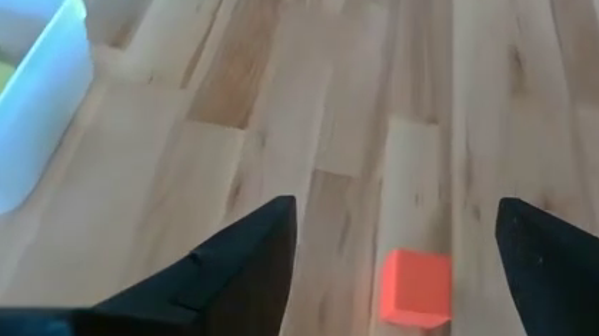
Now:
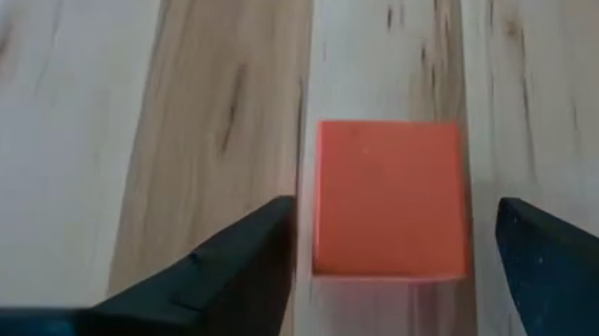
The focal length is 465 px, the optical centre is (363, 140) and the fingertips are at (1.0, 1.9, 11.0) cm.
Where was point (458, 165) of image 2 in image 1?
[447, 273]
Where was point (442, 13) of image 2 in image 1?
[442, 200]
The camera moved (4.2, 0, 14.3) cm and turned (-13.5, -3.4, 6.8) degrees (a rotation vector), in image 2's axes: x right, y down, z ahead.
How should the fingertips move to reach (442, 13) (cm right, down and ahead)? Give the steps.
Same point in image 1: (442, 200)
Lens distortion: small
With the camera's turn undone = (442, 200) rotated by (13.5, 3.4, -6.8) degrees = (471, 79)
Disparity in y = 79 − 13 = 66 px
Pixels from centre = 79 − 140 = -61 px
Depth = (focal length × move down − pixels from centre × move ahead) / disparity = (465 × 0 − (-61) × 14.3) / 66 = (0 − (-872.3)) / 66 = 872.3 / 66 = 13.2 cm
Right of the camera = (x − centre x) × depth / focal length = (442 − 363) × 13.2 / 465 = 2.2 cm
Down from the camera = (y − centre y) × depth / focal length = (13 − 140) × 13.2 / 465 = -3.6 cm
Offset = (right, down, depth) − fingertips = (2.2, -3.6, 13.2) − (1.0, 1.9, 11.0) = (1.2, -5.5, 2.2) cm
Between the fingers? no
